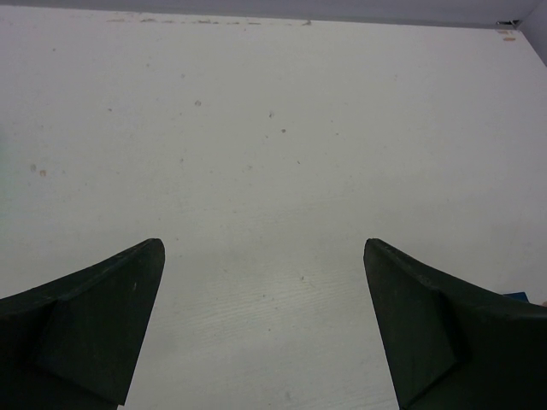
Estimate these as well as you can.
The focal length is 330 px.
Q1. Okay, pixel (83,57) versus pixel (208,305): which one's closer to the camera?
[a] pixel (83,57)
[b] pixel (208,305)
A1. [b] pixel (208,305)

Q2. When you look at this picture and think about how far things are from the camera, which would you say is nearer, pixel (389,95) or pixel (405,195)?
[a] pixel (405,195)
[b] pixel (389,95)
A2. [a] pixel (405,195)

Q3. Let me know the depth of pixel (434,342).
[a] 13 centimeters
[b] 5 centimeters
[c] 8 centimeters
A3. [c] 8 centimeters

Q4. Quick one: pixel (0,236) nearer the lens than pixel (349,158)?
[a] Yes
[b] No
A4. [a] Yes

